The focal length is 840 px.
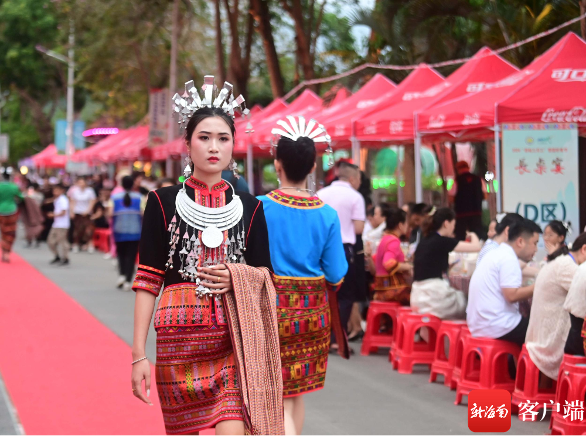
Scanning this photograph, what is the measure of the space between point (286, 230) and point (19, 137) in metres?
57.9

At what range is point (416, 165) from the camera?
35.1 feet

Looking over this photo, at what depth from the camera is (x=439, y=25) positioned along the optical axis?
16.1m

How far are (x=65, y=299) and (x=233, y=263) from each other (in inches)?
385

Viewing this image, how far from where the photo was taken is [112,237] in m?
14.0

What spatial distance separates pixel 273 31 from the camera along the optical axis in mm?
27156

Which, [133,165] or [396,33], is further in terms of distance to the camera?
[133,165]

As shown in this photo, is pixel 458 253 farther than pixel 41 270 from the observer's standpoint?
No

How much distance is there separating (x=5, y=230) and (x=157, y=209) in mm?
15648

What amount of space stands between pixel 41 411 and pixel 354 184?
3.74 meters

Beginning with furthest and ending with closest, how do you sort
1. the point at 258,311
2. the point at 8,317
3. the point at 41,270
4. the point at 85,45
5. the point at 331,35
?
1. the point at 331,35
2. the point at 85,45
3. the point at 41,270
4. the point at 8,317
5. the point at 258,311

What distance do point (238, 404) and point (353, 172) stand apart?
5.19 meters

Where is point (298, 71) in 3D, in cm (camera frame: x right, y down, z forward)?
(16, -423, 2428)

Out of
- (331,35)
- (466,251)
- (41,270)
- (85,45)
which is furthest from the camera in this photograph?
(331,35)

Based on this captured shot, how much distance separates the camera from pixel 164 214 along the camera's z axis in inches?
134

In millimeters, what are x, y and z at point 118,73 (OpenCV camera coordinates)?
(-5973, -4959, 28828)

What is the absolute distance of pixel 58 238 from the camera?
58.6 feet

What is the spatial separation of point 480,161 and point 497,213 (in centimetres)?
977

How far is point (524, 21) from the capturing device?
13.7 m

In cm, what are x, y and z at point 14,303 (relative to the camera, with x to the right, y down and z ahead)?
(-402, 124, 1217)

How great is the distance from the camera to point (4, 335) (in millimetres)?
9562

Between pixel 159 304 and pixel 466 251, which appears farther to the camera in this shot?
pixel 466 251

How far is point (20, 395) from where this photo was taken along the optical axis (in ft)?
22.2
